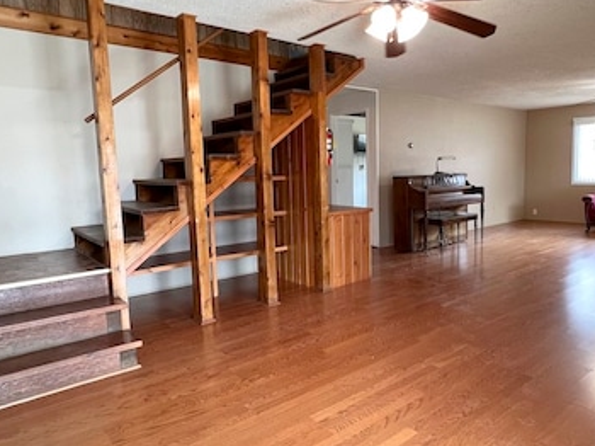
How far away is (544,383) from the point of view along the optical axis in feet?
7.64

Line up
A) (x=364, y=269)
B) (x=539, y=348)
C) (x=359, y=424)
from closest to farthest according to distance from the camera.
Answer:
(x=359, y=424)
(x=539, y=348)
(x=364, y=269)

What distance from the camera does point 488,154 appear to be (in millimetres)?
7961

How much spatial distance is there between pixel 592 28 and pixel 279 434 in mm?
3871

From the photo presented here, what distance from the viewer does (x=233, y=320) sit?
3.73 meters

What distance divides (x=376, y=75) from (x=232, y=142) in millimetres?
2293

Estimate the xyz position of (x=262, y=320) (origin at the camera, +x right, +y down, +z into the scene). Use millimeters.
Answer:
(-248, 790, 3684)

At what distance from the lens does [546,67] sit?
4.80 metres

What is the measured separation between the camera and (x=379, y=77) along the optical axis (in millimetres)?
5509

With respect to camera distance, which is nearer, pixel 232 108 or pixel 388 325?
pixel 388 325

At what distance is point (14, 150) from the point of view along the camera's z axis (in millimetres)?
3888

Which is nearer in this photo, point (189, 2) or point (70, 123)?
point (189, 2)

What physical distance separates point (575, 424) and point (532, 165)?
794 centimetres

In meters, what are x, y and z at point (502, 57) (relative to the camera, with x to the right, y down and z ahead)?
(2.17, -1.74, 4.36)

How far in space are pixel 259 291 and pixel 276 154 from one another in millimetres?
1530

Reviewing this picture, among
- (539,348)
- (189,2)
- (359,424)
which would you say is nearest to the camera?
(359,424)

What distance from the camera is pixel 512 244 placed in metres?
6.31

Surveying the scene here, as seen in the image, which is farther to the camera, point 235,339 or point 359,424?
point 235,339

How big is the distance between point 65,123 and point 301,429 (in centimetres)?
329

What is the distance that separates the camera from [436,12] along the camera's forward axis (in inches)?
100

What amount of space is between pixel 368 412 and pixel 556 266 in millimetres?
3784

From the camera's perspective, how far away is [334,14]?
10.9 ft

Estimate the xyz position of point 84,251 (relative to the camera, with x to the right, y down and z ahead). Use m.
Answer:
(-1.67, 0.22, 3.87)
